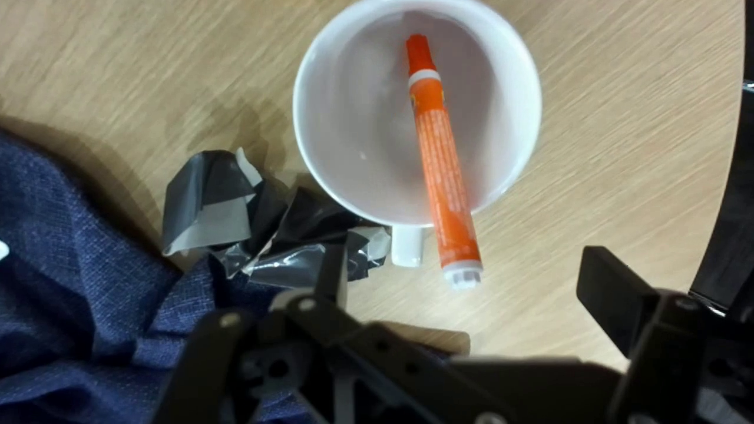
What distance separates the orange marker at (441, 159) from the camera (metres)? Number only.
0.164

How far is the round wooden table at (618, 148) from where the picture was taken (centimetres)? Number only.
25.7

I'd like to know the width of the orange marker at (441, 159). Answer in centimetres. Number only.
1.4

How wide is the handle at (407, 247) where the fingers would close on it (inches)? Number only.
0.5

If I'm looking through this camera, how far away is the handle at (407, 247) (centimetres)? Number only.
19.2

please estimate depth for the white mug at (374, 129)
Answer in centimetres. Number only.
20.5

